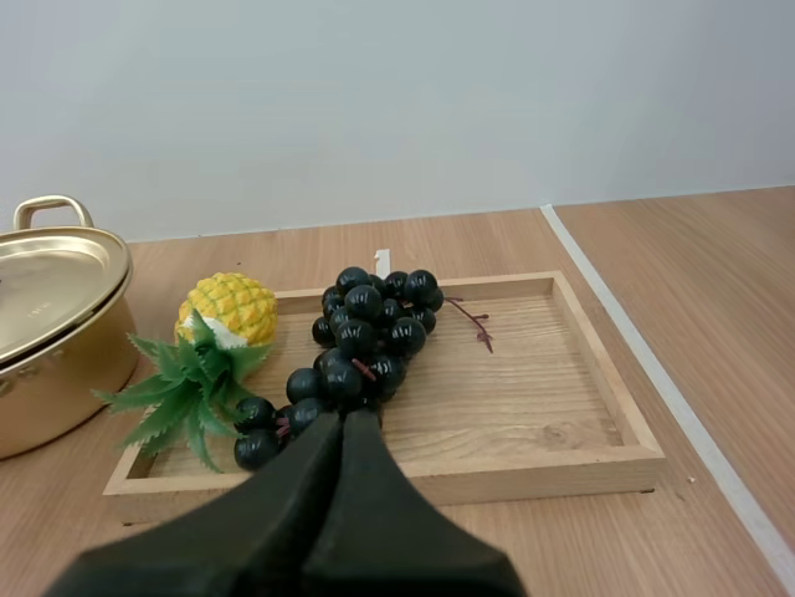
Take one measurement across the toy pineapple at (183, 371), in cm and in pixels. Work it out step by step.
True span: about 10.6 cm
Edge pixels: (153, 452), (219, 274)
Apparent span = sqrt((219 - 153)^2 + (452 - 274)^2) = 190 px
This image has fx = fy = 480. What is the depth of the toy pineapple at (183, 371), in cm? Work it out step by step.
Distance from the camera = focal length * true span / apparent span = 480 * 10.6 / 190 = 26.8 cm
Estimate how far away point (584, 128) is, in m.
0.436
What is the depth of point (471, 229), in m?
0.457
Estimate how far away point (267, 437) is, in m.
0.224
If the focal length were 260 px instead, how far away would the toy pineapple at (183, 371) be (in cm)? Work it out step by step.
Distance from the camera = focal length * true span / apparent span = 260 * 10.6 / 190 = 14.5 cm
